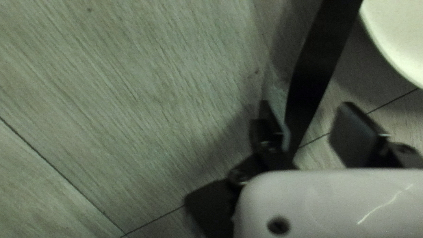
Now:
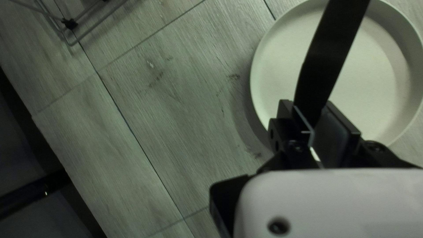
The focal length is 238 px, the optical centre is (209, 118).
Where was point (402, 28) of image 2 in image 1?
out of view
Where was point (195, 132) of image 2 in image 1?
[129, 31]
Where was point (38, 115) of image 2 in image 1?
out of view
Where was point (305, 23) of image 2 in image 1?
out of view
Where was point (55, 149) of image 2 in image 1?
out of view
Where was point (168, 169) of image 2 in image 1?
[65, 140]
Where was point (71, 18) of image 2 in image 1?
out of view
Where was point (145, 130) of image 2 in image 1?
out of view
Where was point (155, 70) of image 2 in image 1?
out of view
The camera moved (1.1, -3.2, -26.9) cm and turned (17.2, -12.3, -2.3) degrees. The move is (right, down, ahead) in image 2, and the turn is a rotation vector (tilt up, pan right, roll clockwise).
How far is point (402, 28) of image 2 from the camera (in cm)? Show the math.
Match in image 1: out of view, so can't triangulate
Depth ~ 34.1 cm
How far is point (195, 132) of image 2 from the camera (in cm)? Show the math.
Match in image 1: (129, 31)
Lens distortion: small
Corrected for the turn = (129, 31) rotated by (-17.2, 12.3, 2.3) degrees = (188, 106)
Shift in y = 106 - 132 = -26 px
Pixels from centre = 106 - 118 = -12 px
Depth = (focal length * move down - pixels from centre * move ahead) / shift = (238 * (-3.2) - (-12) * (-26.9)) / (-26) = (-761.6 - 322.8) / (-26) = -1084.4 / (-26) = 41.7 cm
